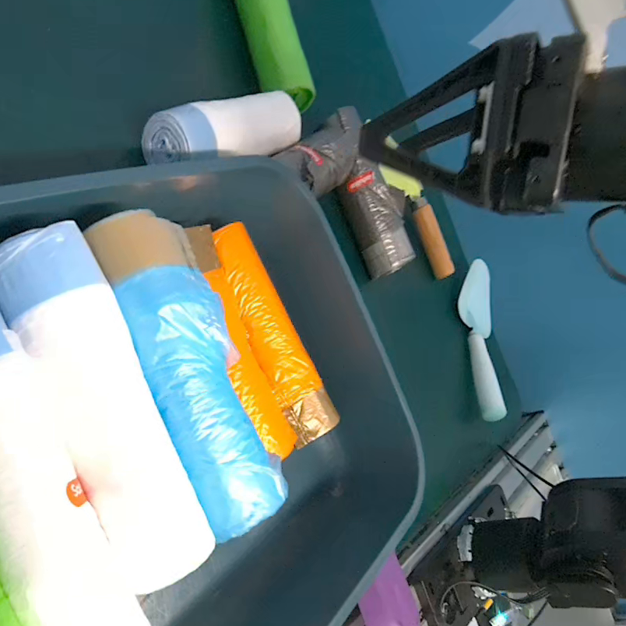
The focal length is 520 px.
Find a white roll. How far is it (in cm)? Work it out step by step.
Location: (40, 272)
Endpoints: (23, 234), (184, 575)
Span in pixels = sqrt((184 - 23)**2 + (575 - 234)**2) = 377 px
Real span ~ 14.3 cm
Depth = focal length * real span / span in pixels = 520 * 14.3 / 377 = 19.7 cm
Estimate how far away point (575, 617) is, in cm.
63.7
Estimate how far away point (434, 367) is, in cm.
56.1
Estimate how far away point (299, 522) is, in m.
0.368
